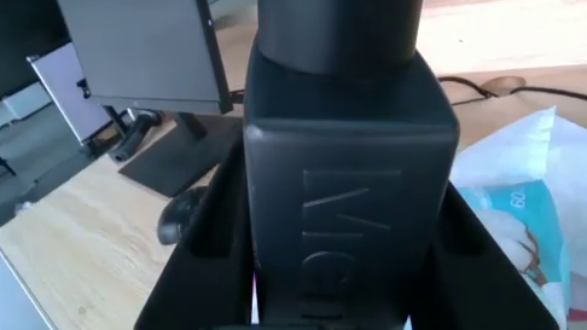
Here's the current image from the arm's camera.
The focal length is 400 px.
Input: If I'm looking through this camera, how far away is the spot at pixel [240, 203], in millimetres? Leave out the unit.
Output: 92
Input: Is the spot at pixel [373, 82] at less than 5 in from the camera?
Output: yes
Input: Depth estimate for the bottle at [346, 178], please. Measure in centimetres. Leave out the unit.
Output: 6.6
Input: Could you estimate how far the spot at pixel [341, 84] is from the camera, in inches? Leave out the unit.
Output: 2.7
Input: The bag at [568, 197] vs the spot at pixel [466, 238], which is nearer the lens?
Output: spot at pixel [466, 238]
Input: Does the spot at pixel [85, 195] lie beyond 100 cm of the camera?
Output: no
